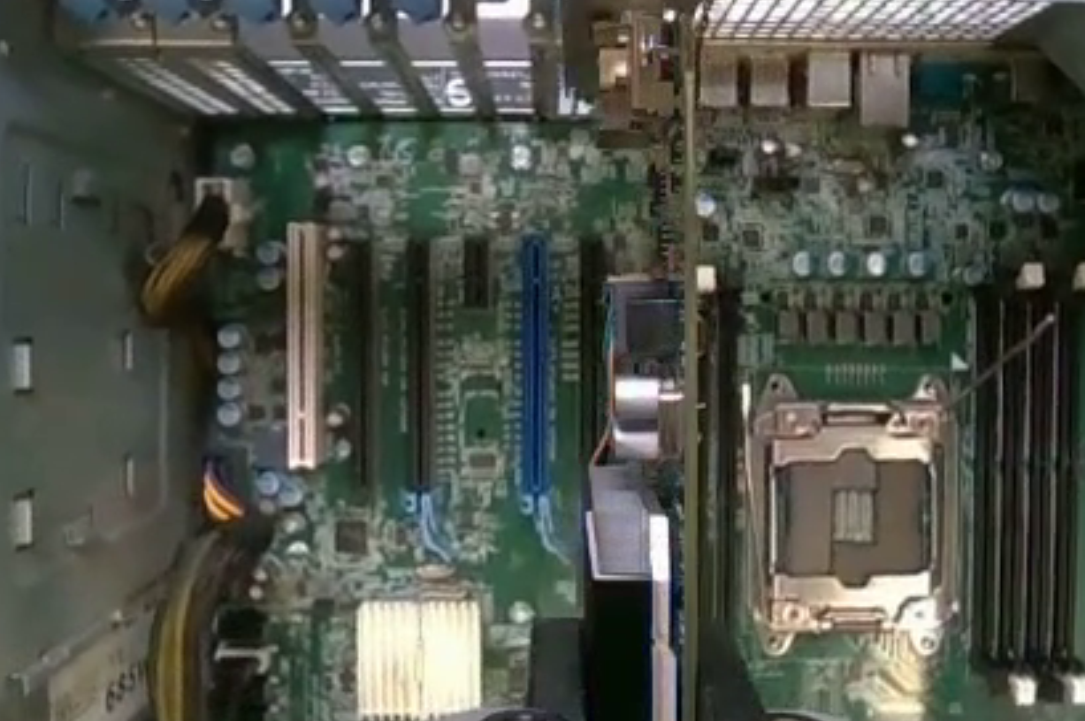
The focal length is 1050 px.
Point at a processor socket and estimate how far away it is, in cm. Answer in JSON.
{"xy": [850, 481], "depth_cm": 37.7}
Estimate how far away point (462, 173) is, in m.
0.374
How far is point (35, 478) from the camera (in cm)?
26.6
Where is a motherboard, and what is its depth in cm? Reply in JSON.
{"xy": [417, 274], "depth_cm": 37.1}
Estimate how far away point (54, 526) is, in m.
0.275
